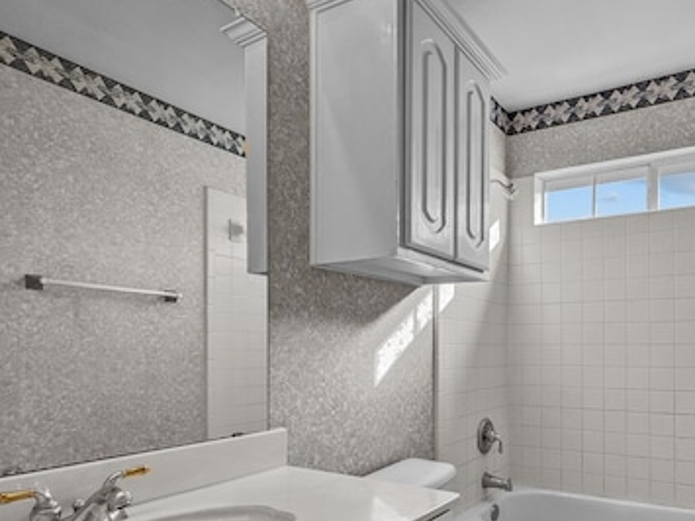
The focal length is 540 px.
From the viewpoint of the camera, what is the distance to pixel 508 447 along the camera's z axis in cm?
276

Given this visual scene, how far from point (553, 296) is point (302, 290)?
1700mm

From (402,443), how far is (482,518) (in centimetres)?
62

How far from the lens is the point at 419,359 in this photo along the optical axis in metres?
2.15

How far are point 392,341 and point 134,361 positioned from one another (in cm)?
100

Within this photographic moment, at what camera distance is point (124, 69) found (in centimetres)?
131

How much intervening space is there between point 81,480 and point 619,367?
2364mm

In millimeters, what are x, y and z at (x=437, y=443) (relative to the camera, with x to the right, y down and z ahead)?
(387, 779, 2165)

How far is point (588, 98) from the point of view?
9.20 ft

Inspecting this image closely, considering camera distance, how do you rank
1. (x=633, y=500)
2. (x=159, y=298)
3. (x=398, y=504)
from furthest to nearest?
(x=633, y=500)
(x=159, y=298)
(x=398, y=504)

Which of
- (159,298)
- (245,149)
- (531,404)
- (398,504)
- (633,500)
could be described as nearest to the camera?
(398,504)

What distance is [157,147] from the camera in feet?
4.38

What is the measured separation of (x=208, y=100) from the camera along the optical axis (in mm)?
1476

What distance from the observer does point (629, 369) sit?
247 cm

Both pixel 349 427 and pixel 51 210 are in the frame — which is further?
pixel 349 427

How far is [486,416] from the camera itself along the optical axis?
2.59m

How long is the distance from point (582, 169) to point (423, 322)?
1.37m

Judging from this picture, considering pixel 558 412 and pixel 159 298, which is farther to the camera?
pixel 558 412

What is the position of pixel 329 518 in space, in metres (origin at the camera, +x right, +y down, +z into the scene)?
(-0.03, 0.50, 1.01)

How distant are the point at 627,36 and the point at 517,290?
4.42 feet

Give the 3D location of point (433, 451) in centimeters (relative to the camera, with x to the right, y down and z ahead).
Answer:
(37, 81, 215)

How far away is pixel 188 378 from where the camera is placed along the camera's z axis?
1.32 meters

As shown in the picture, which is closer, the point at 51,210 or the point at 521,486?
the point at 51,210
